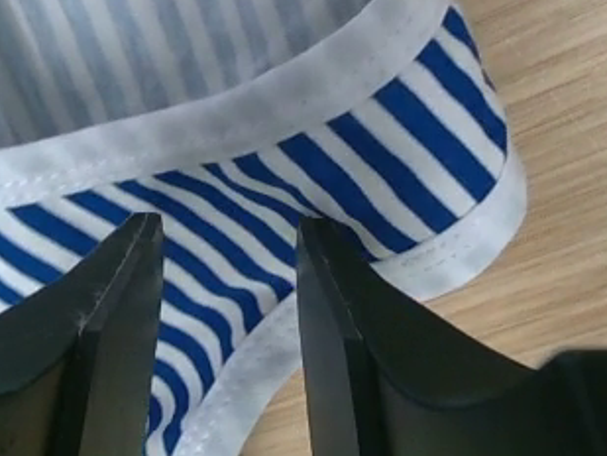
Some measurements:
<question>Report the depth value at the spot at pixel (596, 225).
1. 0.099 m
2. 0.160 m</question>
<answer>2. 0.160 m</answer>
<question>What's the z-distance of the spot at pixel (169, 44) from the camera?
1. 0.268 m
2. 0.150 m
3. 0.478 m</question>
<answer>2. 0.150 m</answer>
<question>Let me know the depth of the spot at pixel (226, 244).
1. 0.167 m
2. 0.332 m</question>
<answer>1. 0.167 m</answer>
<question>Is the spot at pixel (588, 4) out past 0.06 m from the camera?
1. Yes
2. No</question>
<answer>1. Yes</answer>
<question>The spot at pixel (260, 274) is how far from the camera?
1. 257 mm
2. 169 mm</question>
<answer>2. 169 mm</answer>
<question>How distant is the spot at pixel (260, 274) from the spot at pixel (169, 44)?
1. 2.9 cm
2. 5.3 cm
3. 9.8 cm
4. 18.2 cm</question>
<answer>2. 5.3 cm</answer>
